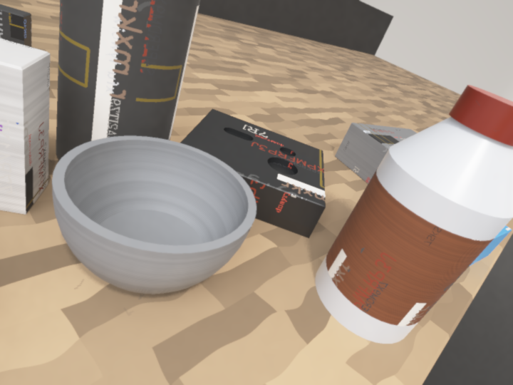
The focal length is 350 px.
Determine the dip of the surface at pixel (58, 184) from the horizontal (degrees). 0 deg
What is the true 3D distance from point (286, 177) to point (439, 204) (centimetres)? 11 centimeters
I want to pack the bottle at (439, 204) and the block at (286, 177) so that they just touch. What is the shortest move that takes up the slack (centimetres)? 2 centimeters
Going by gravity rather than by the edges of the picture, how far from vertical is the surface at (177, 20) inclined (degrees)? 0 deg
